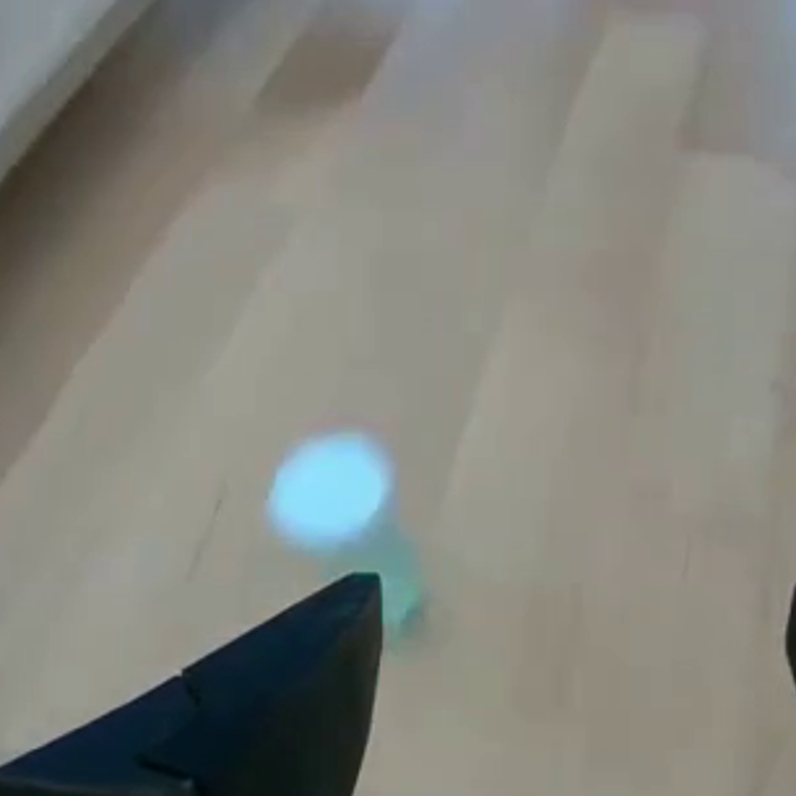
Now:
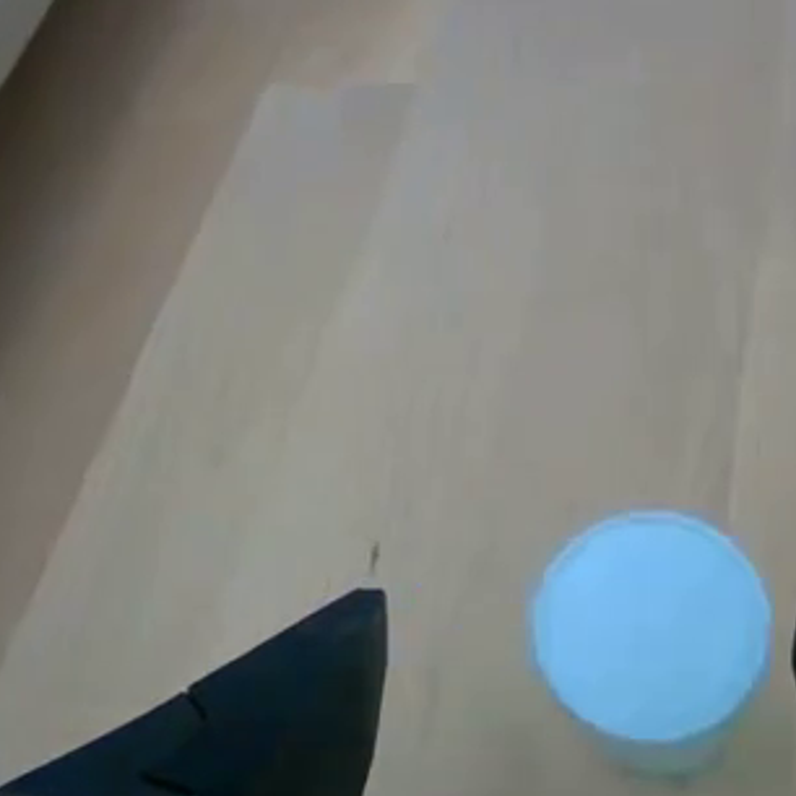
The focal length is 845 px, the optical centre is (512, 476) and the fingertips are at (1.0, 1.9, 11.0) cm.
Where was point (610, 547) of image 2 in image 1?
[317, 462]
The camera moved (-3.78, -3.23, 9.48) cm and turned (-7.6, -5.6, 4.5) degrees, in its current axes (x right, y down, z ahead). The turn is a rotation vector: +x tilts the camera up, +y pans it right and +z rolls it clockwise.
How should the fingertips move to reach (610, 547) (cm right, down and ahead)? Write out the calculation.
Match in image 1: (317, 462)
Lens distortion: small
Without the rotation = (317, 462) rotated by (7.6, 5.6, -4.5) degrees = (396, 362)
Parallax in x = 396 − 610 = -214 px
Pixels from centre = 396 − 512 = -116 px
Depth = (focal length × move right − pixels from centre × move ahead) / parallax = (845 × (-3.78) − (-116) × 9.48) / (-214) = (-3194.1 − (-1099.68)) / (-214) = -2094.42 / (-214) = 9.8 cm
Right of the camera = (x − centre x) × depth / focal length = (610 − 512) × 9.8 / 845 = 1.1 cm
Down from the camera = (y − centre y) × depth / focal length = (547 − 476) × 9.8 / 845 = 0.8 cm
From the fingertips = (right, down, depth) − fingertips = (1.1, 0.8, 9.8) − (1.0, 1.9, 11.0) = (0.1, -1.1, -1.2) cm
Between the fingers? maybe
